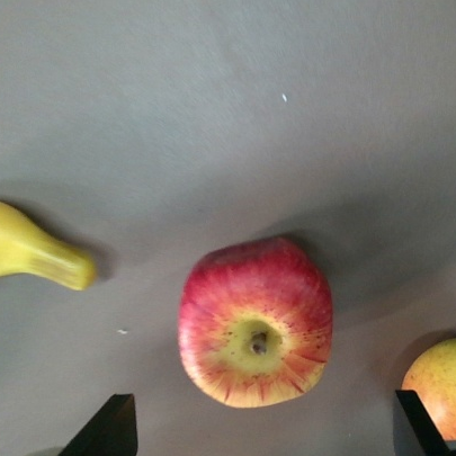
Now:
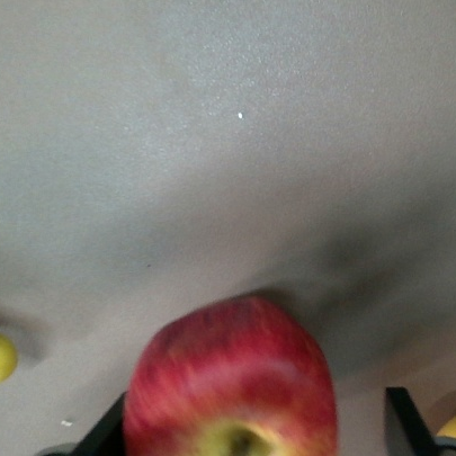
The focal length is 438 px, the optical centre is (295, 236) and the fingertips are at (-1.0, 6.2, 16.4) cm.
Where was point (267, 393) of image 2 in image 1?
[283, 297]
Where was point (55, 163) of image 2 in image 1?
[134, 122]
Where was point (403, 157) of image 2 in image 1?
[408, 141]
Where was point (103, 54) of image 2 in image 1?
[182, 40]
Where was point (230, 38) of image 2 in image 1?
[282, 35]
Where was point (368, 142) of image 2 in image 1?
[382, 127]
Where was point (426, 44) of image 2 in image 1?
[435, 52]
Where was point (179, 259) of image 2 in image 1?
[225, 206]
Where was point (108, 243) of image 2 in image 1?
[170, 190]
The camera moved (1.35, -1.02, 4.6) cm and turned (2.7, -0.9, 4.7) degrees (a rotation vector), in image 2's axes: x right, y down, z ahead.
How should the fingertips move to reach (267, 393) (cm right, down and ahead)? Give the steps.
Same point in image 1: (283, 297)
Lens distortion: small
With the camera's turn undone = (283, 297) rotated by (-2.7, 0.9, -4.7) degrees = (296, 319)
Parallax in y = 319 - 393 = -74 px
Pixels from centre = 319 - 236 = 83 px
Depth = (focal length * move down - pixels from centre * move ahead) / parallax = (438 * (-1.02) - 83 * 4.6) / (-74) = (-446.76 - 381.8) / (-74) = -828.56 / (-74) = 11.2 cm
Right of the camera = (x - centre x) * depth / focal length = (267 - 295) * 11.2 / 438 = -0.7 cm
Down from the camera = (y - centre y) * depth / focal length = (393 - 236) * 11.2 / 438 = 4.0 cm
From the fingertips = (right, down, depth) - fingertips = (-0.7, 4.0, 11.2) - (-1.0, 6.2, 16.4) = (0.3, -2.2, -5.2) cm
Is that point where the fingertips would close? no
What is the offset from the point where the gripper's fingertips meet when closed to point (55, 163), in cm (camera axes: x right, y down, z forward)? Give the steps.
Same point in image 1: (134, 122)
Lens distortion: small
With the camera's turn undone = (134, 122) rotated by (-2.7, 0.9, -4.7) degrees = (136, 157)
Parallax in x = 136 - 55 = 81 px
Pixels from centre = 136 - 295 = -159 px
Depth = (focal length * move right - pixels from centre * move ahead) / parallax = (438 * 1.35 - (-159) * 4.6) / 81 = (591.3 - (-731.4)) / 81 = 1322.7 / 81 = 16.3 cm
Right of the camera = (x - centre x) * depth / focal length = (55 - 295) * 16.3 / 438 = -8.9 cm
Down from the camera = (y - centre y) * depth / focal length = (163 - 236) * 16.3 / 438 = -2.7 cm
From the fingertips = (right, down, depth) - fingertips = (-8.9, -2.7, 16.3) - (-1.0, 6.2, 16.4) = (-7.9, -8.9, -0.1) cm
Is that point where the fingertips would close? no
